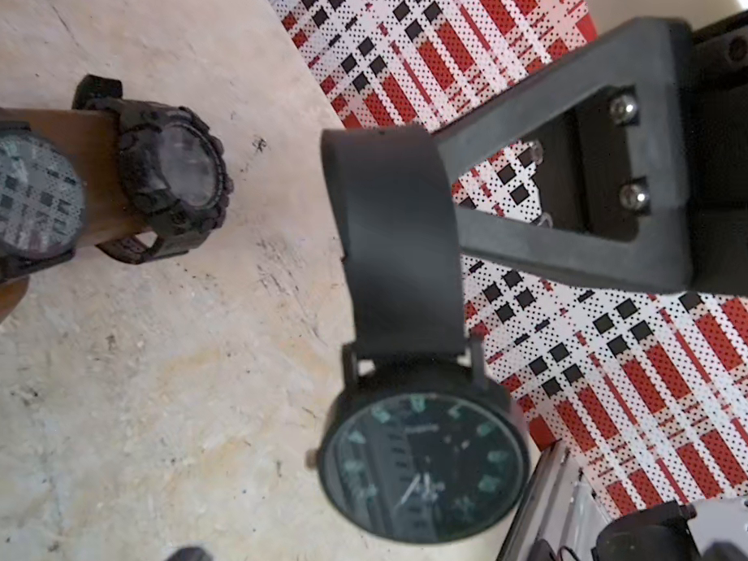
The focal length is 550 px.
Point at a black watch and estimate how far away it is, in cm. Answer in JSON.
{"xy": [15, 184], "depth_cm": 17.7}
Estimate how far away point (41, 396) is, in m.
0.237
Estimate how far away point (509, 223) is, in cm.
13.0
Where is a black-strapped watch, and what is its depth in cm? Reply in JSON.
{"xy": [421, 459], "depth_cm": 9.7}
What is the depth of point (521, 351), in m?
0.737
